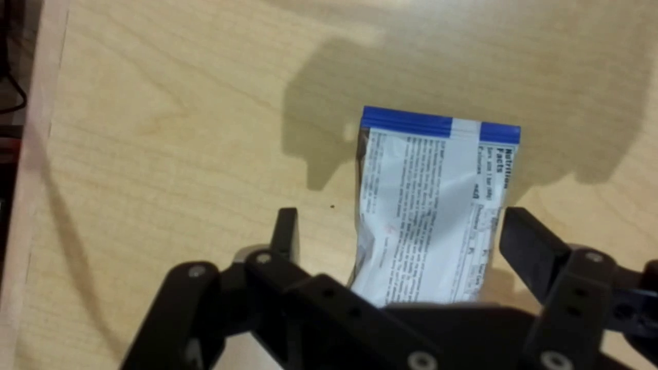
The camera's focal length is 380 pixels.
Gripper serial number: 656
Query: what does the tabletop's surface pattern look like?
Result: It has a light wood grain pattern.
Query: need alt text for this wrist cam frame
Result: A black gripper is positioned over a small white and blue snack-style packet on a light wooden table.
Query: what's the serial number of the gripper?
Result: The gripper's serial number is 656.
Query: Please report the distance between the lens and the blue packet at (432, 205). Reply in plain English.
Result: About 7.2 in from the camera.
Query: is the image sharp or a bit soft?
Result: A bit soft and grainy
